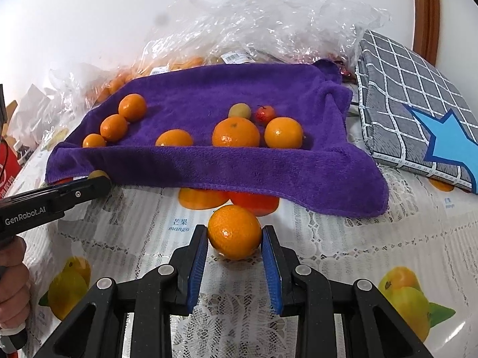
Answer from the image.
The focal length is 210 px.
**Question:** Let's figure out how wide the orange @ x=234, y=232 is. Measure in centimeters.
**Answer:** 3.2 centimeters

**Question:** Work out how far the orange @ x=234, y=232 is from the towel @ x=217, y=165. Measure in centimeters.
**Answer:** 5.9 centimeters

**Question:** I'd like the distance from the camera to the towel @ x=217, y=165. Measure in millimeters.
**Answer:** 151 millimeters

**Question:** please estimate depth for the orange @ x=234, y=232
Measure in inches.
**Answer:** 4.2 inches

